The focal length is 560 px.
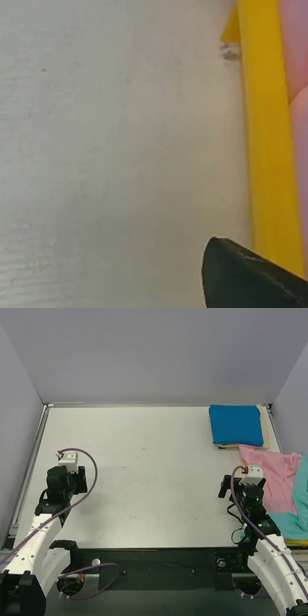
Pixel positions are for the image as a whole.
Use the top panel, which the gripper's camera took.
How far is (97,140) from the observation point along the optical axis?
0.254 m

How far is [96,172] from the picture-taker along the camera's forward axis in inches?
9.78

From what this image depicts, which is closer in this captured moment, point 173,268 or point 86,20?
point 173,268

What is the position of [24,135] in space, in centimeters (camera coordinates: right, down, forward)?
(-5.8, -0.8, 25.0)

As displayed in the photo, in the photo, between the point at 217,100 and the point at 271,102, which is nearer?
the point at 271,102

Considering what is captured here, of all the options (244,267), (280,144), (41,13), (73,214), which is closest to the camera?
(244,267)

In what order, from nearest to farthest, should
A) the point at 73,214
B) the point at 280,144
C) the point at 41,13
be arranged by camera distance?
1. the point at 280,144
2. the point at 73,214
3. the point at 41,13

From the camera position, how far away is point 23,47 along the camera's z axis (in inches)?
10.51

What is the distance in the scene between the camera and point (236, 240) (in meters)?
0.245

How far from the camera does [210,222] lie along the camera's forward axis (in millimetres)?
246

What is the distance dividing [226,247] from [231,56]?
0.156 metres

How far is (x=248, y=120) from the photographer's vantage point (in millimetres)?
220

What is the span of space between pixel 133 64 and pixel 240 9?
0.197 feet

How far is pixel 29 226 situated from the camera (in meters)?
0.236

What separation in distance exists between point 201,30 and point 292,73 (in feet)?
0.211

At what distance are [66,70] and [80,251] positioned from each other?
0.087 metres

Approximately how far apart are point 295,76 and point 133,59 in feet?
0.250

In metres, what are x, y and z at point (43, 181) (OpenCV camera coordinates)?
(-0.049, 0.012, 0.244)

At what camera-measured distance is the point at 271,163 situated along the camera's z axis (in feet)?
0.690

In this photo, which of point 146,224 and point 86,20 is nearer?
point 146,224

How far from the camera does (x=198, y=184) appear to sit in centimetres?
25.2

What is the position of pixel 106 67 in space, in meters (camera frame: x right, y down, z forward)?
(-0.023, -0.041, 0.268)

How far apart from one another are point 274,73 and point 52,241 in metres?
0.111
